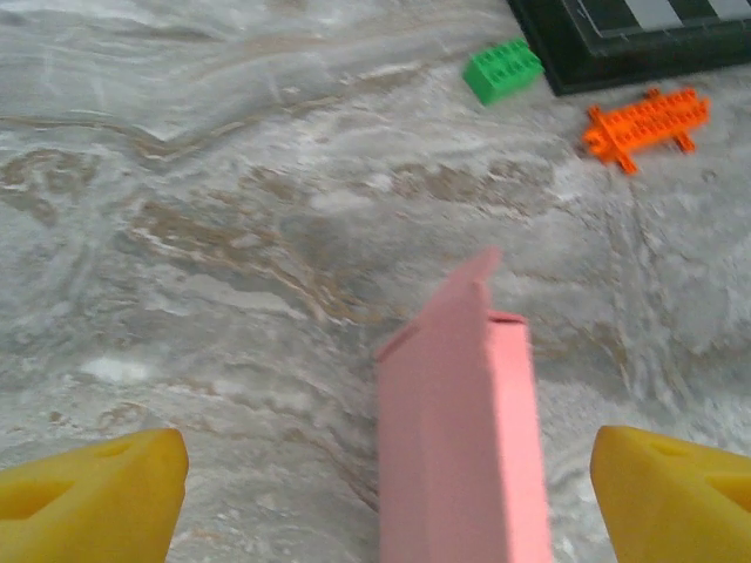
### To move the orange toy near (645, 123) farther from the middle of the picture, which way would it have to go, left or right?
right

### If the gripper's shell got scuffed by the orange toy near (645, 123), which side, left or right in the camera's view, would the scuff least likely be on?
left

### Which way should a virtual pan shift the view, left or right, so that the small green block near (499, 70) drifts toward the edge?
left

